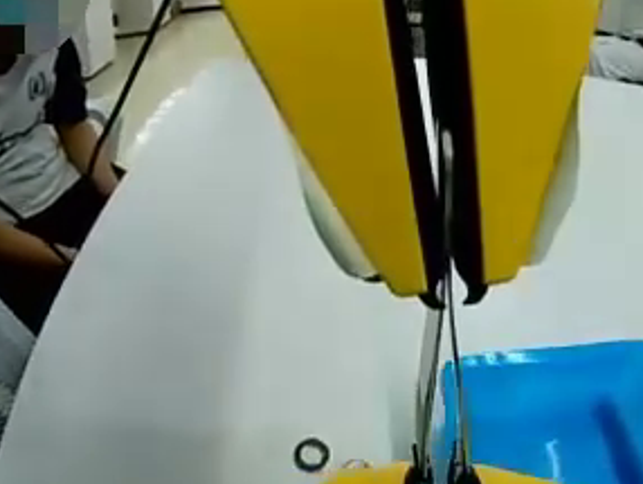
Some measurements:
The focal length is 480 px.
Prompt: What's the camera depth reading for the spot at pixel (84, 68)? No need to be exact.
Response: 10 feet

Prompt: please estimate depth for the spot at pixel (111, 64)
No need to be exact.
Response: 11 feet

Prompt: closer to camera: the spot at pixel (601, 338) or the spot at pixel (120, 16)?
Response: the spot at pixel (601, 338)

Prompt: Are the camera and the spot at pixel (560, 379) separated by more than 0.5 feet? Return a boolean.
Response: true

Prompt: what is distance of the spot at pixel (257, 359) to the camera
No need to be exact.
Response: 1 foot

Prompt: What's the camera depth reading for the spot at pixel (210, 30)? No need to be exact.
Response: 12 feet

